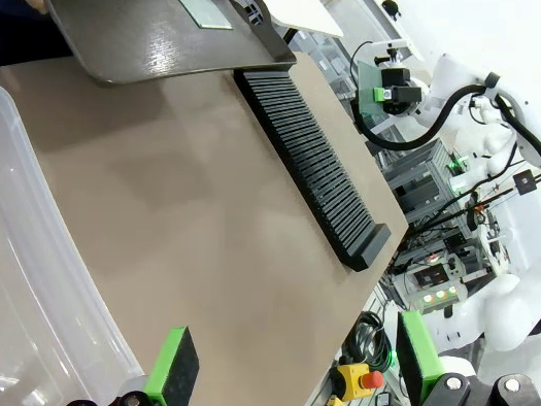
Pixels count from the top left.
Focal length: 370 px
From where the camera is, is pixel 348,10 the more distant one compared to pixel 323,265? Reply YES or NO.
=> YES
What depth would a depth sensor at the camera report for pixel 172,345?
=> 4.7 in
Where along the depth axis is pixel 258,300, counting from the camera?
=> 20.3 in
